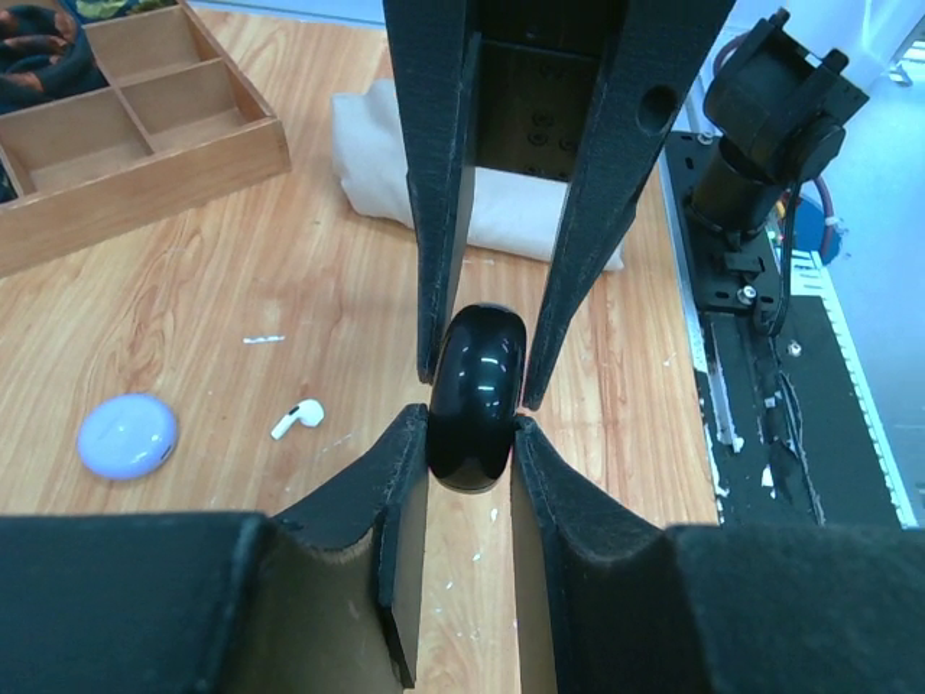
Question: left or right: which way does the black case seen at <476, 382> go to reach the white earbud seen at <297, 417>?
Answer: left

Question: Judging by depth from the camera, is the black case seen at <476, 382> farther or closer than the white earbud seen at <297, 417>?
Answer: closer

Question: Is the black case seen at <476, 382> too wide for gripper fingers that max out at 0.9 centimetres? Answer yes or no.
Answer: yes

